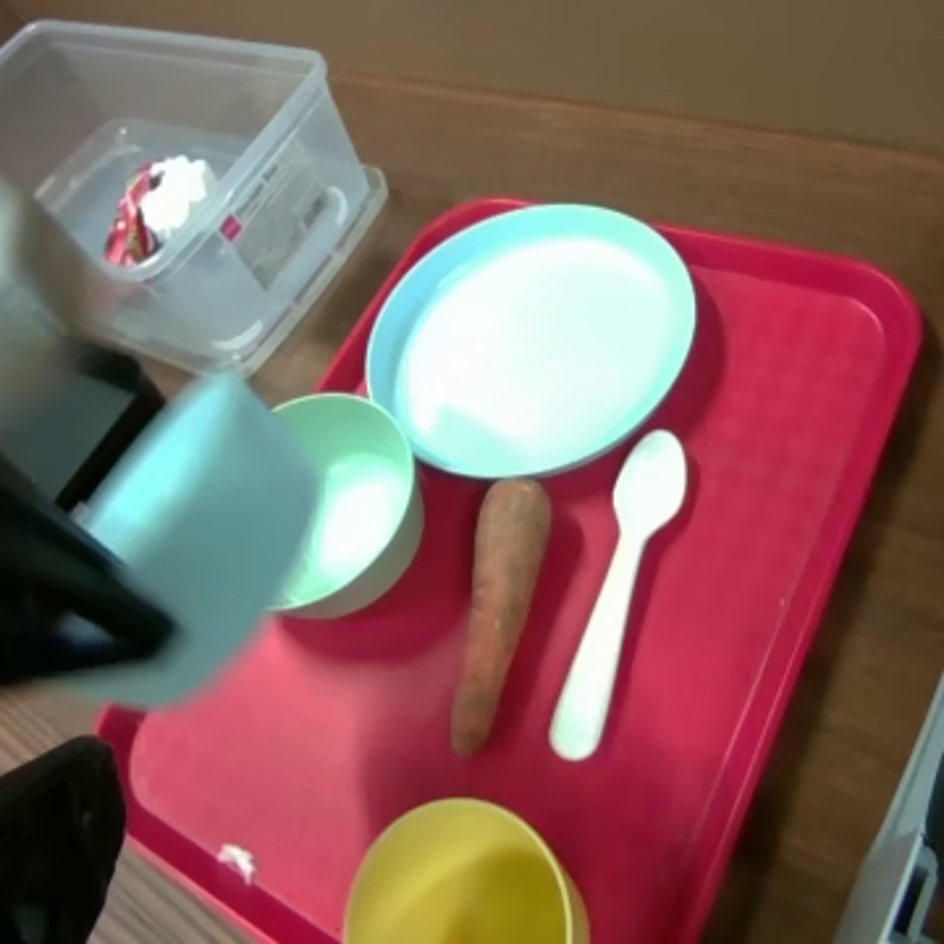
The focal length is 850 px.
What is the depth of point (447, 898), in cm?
30.5
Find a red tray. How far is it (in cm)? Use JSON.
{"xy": [268, 772], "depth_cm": 39.8}
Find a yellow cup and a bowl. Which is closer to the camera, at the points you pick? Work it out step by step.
Yellow cup: at (462, 882), depth: about 30.6 cm
Bowl: at (357, 520), depth: about 45.0 cm
Depths: 30.6 < 45.0
Closer to the camera: yellow cup
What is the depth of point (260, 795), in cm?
39.3
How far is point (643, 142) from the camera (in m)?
0.547
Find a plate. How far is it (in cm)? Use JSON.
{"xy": [531, 336], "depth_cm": 48.5}
